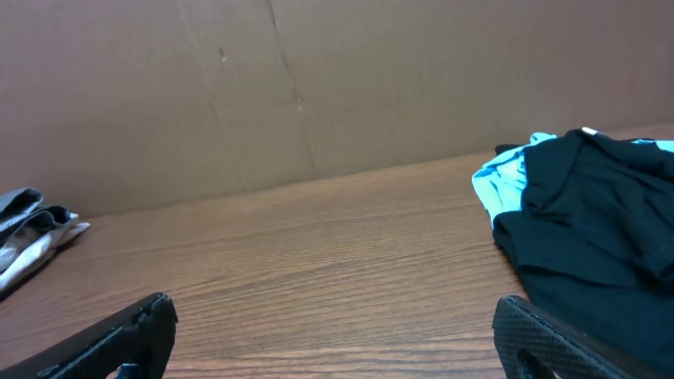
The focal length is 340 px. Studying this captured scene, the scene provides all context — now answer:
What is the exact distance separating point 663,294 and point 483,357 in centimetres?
13.8

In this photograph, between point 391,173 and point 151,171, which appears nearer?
point 391,173

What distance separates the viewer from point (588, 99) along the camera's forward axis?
0.572 meters

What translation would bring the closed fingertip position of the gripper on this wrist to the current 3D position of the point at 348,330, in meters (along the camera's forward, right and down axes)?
(0.226, 0.014, 0.099)

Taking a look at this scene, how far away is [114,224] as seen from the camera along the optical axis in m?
0.670

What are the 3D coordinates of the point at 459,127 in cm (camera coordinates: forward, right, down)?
(60.6, 22.4, -10.7)

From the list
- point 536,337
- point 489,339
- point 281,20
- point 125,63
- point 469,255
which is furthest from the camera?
point 125,63

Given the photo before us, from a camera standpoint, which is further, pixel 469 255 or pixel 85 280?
pixel 85 280

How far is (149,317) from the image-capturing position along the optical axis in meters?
0.082

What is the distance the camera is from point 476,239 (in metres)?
0.397

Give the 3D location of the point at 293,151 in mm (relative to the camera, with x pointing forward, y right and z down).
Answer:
(640, -76, -69)

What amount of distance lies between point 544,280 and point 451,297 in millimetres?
82

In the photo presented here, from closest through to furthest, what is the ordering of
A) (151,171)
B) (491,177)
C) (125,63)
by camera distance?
(491,177) < (125,63) < (151,171)

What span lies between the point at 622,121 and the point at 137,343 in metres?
0.761

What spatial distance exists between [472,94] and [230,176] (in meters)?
0.468

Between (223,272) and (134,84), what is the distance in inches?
15.25

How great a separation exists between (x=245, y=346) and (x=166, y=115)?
0.462 meters

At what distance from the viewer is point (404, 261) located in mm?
390

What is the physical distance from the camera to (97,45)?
1.866 ft

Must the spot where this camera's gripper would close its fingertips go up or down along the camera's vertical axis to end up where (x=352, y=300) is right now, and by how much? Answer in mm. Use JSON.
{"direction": "down", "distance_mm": 82}

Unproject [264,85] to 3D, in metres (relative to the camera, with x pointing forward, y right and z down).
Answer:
(0.589, -0.119, -0.176)

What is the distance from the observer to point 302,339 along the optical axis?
322mm

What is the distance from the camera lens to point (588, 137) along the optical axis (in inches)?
18.56

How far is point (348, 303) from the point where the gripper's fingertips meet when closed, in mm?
271

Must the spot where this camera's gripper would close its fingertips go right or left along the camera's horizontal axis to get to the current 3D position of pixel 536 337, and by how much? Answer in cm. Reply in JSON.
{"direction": "right", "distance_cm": 4.6}

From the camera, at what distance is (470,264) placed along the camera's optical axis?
0.362 meters

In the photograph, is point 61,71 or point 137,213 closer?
point 61,71
